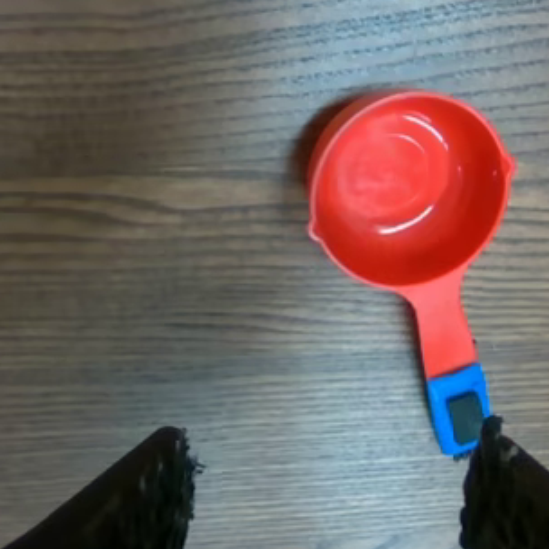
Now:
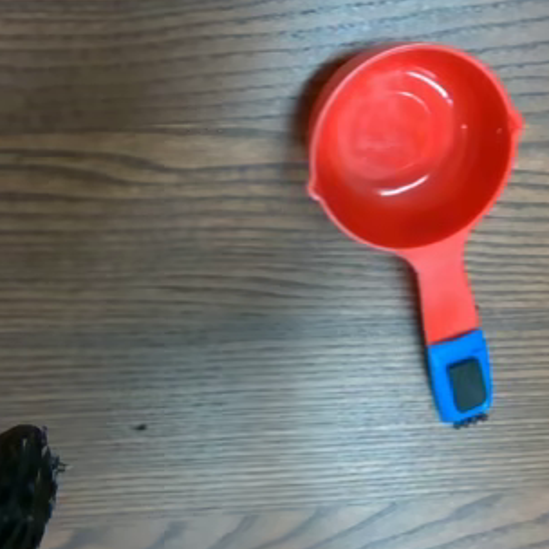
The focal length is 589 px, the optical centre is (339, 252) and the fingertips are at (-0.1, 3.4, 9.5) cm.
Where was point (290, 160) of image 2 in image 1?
[291, 200]
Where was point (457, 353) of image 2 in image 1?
[456, 386]
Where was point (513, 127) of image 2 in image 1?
[507, 168]
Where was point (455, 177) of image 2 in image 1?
[451, 216]
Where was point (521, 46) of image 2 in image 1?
[513, 88]
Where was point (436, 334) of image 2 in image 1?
[435, 369]
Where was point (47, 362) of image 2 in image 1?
[54, 398]
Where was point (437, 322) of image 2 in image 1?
[436, 357]
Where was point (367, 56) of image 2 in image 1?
[365, 103]
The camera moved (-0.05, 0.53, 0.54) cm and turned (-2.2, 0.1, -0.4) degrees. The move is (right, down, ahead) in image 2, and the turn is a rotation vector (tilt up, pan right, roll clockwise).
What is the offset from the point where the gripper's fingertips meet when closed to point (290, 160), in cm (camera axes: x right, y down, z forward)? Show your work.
Same point in image 1: (291, 200)
Lens distortion: small
Corrected for the turn = (291, 200) rotated by (2.2, -0.1, 0.4) degrees = (290, 177)
Disparity in y = 177 - 160 = 17 px
Pixels from centre = 177 - 252 = -75 px
Depth = (focal length * move down - pixels from centre * move ahead) / disparity = (589 * 0.53 - (-75) * 0.54) / 17 = (312.17 - (-40.5)) / 17 = 352.67 / 17 = 20.7 cm
Right of the camera = (x - centre x) * depth / focal length = (290 - 339) * 20.7 / 589 = -1.7 cm
Down from the camera = (y - centre y) * depth / focal length = (160 - 252) * 20.7 / 589 = -3.2 cm
Offset = (right, down, depth) - fingertips = (-1.7, -3.2, 20.7) - (-0.1, 3.4, 9.5) = (-1.6, -6.6, 11.2) cm
If I closed now, would that point be between the fingertips? no
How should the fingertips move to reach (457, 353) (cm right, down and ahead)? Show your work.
Same point in image 1: (456, 386)
Lens distortion: small, but the parallax is too slight for a reliable depth
Estimated depth ≈ 21.7 cm
Right of the camera = (x - centre x) * depth / focal length = (457 - 339) * 21.7 / 589 = 4.3 cm
Down from the camera = (y - centre y) * depth / focal length = (353 - 252) * 21.7 / 589 = 3.7 cm
Offset = (right, down, depth) - fingertips = (4.3, 3.7, 21.7) - (-0.1, 3.4, 9.5) = (4.4, 0.3, 12.2) cm
If I closed now, would that point be between the fingertips? no
